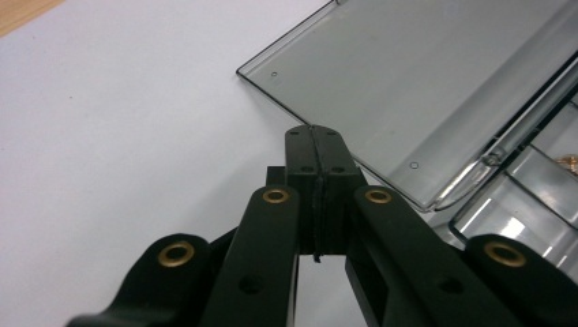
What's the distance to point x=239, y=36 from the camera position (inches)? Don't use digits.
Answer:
Seven inches.
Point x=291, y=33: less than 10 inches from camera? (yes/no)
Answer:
Yes.
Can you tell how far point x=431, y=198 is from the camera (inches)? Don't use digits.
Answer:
Six inches.
